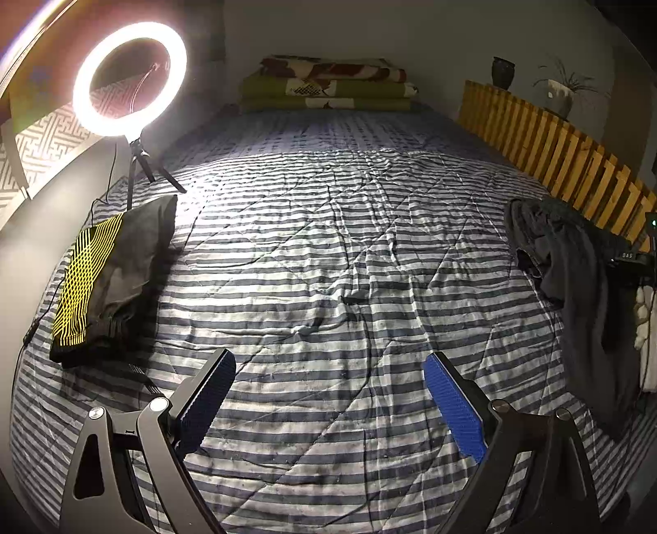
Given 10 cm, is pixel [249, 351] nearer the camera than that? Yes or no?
No

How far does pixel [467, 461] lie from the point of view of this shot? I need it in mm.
About 192 mm from the camera.

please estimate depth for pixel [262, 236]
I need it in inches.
16 in, roughly.

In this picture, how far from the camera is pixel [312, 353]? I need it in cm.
Around 29 cm.

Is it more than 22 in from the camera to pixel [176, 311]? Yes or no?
No

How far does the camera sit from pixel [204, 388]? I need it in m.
Looks like 0.08 m.

